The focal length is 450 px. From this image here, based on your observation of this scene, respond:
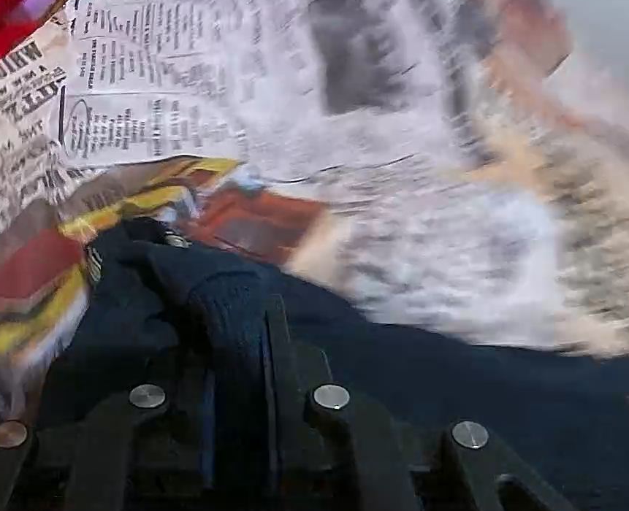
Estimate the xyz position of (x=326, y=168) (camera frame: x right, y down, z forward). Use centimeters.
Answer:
(0.7, -4.8, 25.0)

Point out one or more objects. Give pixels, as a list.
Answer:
- navy garment (493, 406)

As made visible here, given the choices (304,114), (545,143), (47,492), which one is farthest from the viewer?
(545,143)

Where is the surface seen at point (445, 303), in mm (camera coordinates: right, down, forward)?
(66, 25, 219)

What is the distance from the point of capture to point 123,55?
0.219 meters

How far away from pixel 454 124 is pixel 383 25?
0.096 metres

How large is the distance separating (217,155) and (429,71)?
0.668 feet

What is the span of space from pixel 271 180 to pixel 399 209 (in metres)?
0.067

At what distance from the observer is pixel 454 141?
32.1 cm

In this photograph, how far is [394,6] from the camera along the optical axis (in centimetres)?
33.3

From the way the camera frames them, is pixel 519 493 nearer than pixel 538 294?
Yes

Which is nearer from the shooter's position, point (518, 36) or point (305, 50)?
point (305, 50)

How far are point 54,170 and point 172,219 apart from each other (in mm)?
58

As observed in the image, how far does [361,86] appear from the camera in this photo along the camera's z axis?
0.300 m

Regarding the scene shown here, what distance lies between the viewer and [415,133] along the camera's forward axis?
0.306 m

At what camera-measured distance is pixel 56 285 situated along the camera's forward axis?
14.6cm

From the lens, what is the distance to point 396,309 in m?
0.215

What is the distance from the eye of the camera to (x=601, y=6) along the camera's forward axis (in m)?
1.010
